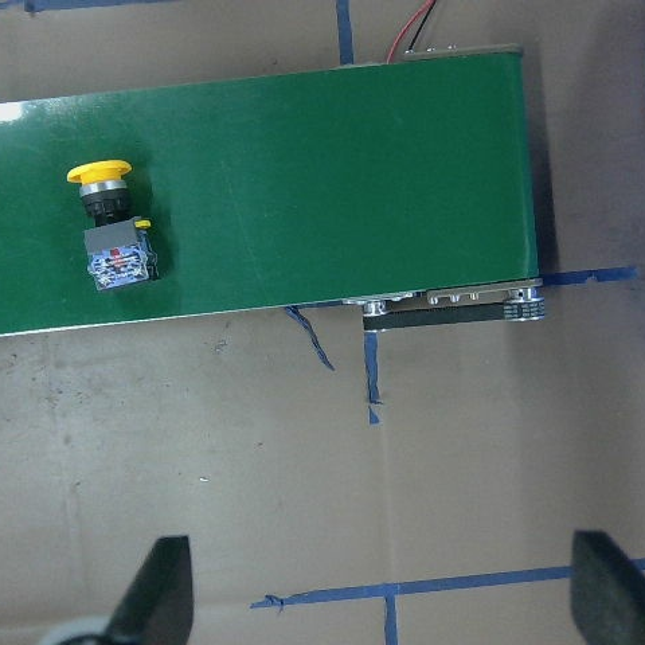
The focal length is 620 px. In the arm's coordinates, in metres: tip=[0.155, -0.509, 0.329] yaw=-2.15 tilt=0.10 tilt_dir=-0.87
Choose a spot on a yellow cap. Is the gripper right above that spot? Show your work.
Yellow cap: pixel (101, 171)
Spot straight below the gripper: (336, 391)
Error right in the image ≈ -0.149 m
Error up in the image ≈ 0.155 m
Image right, in the arm's axes = (cos(yaw), sin(yaw)) = (cos(-2.15), sin(-2.15)) = (-0.547, -0.837)
Image up, in the arm's axes = (-sin(yaw), cos(yaw)) = (0.837, -0.547)
Move = error right × image right + error up × image up = -0.149 × (-0.547, -0.837) + 0.155 × (0.837, -0.547) = (0.211, 0.040) m
New position = tip + move = (0.155, -0.509) + (0.211, 0.040) = (0.366, -0.469) m
Distance to move = √(0.211² + 0.040²) = 0.215 m
Lined up (within 0.02 m)? 0.215 ≥ 0.02, so no
